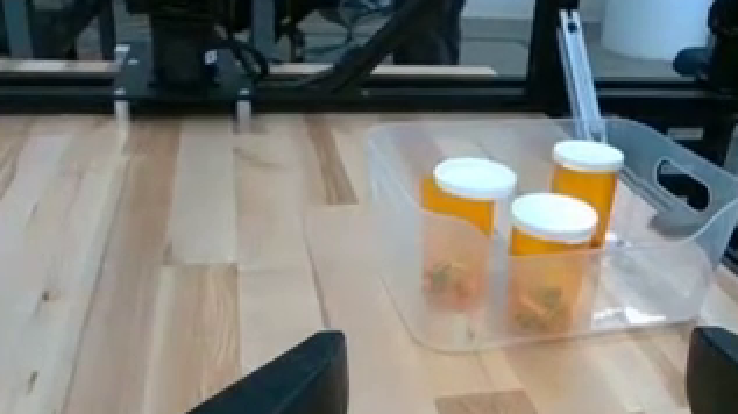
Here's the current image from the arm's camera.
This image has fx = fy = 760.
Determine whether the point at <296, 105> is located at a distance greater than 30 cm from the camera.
Yes
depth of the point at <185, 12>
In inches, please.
From the lens, the point at <185, 12> is about 27.4 in away.
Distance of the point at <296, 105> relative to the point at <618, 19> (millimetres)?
The straight-line distance between the point at <618, 19> and the point at <296, 105> is 3171 mm.
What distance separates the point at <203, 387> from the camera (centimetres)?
The z-distance from the camera to the point at <203, 387> is 36.7 cm.
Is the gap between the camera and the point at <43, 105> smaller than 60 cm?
No
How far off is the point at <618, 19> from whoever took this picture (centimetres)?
The point at <618, 19> appears at a camera distance of 355.1 cm.
